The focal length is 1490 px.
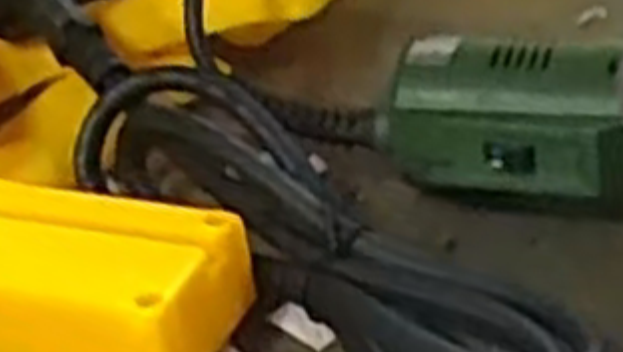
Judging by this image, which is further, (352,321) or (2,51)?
(2,51)

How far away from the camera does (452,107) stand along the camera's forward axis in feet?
1.23

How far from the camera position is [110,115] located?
0.40 m

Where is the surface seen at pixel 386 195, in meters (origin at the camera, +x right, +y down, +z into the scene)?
(0.020, 0.005, 0.406)

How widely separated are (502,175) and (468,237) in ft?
0.07

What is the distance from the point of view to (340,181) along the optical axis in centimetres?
41.8

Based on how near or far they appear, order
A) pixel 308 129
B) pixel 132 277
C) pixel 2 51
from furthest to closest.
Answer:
pixel 2 51 → pixel 308 129 → pixel 132 277

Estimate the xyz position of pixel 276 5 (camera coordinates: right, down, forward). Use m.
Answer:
(-0.010, -0.050, 0.436)

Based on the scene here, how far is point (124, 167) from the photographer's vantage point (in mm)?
407

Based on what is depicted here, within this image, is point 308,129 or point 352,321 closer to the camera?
point 352,321

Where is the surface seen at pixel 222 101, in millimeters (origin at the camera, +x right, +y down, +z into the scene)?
(-23, -19, 388)

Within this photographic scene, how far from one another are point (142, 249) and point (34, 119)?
91 millimetres

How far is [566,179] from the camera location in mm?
366

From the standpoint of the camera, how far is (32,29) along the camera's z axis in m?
0.43

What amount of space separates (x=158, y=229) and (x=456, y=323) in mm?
73

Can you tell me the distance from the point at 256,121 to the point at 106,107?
1.80 inches

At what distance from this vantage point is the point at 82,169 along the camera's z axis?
408 millimetres

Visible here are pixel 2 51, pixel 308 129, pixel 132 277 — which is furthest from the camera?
pixel 2 51

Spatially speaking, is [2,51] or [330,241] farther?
[2,51]

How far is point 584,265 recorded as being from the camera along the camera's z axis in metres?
0.37

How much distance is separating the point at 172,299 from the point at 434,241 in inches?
3.41

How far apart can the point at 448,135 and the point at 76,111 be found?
0.352ft

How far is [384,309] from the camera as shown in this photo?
0.33 meters
